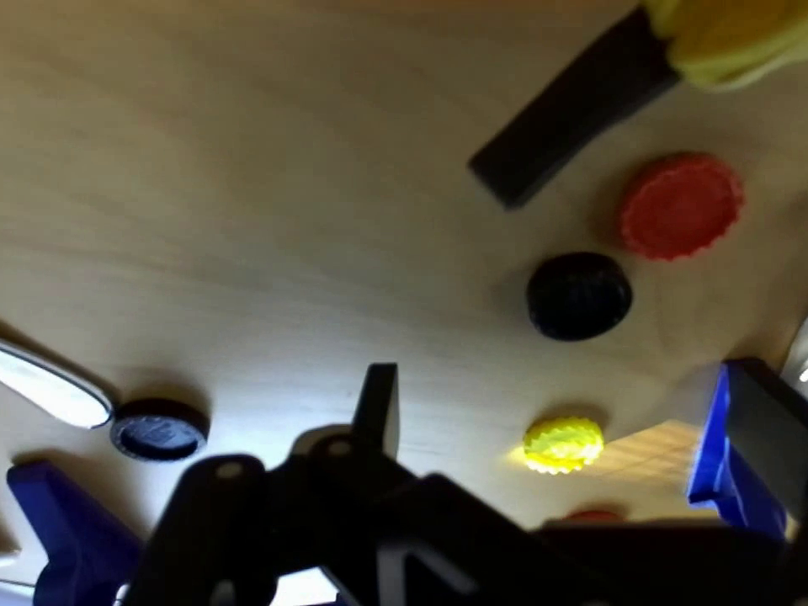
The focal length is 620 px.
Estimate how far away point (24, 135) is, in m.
0.141
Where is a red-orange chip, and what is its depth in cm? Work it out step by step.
Pixel: (681, 205)
Endpoints: (616, 207), (741, 207)
Apparent size = 741 - 616 = 125 px
Actual size ≈ 3.3 cm
Distance from the camera = focal length · actual size / apparent size = 620 · 3.3 / 125 = 16.4 cm
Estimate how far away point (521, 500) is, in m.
0.283
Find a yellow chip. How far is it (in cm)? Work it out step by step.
Pixel: (564, 444)
Endpoints: (520, 449), (604, 442)
Apparent size = √((604 - 520)² + (449 - 442)²) = 84 px
Actual size ≈ 3.3 cm
Distance from the camera = focal length · actual size / apparent size = 620 · 3.3 / 84 = 24.4 cm
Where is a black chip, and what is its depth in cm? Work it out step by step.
Pixel: (579, 297)
Endpoints: (527, 306), (631, 285)
Apparent size = √((631 - 527)² + (306 - 285)²) = 106 px
Actual size ≈ 3.0 cm
Distance from the camera = focal length · actual size / apparent size = 620 · 3.0 / 106 = 17.5 cm
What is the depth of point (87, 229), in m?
0.159
